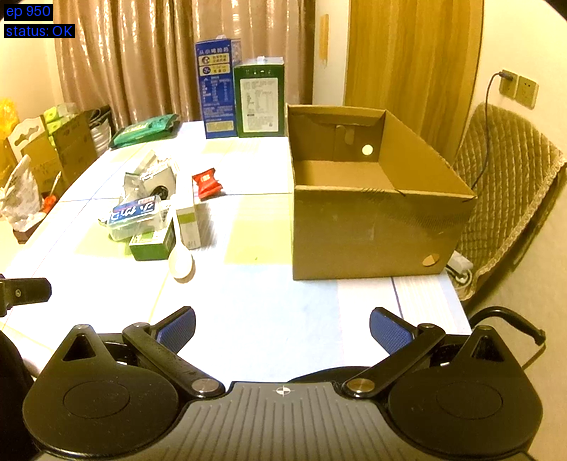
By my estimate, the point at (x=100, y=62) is 42.9 inches from the camera.
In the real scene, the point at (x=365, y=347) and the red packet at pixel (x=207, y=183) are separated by 14.4 inches, point to point.
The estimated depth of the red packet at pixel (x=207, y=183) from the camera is 17.8 inches.
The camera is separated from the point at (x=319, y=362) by 9.5 inches.
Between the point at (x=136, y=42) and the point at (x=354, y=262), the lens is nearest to the point at (x=354, y=262).
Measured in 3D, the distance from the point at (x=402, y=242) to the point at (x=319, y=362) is 6.1 inches.
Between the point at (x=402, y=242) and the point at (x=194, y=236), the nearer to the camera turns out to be the point at (x=402, y=242).
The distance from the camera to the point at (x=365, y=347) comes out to 9.8 inches.
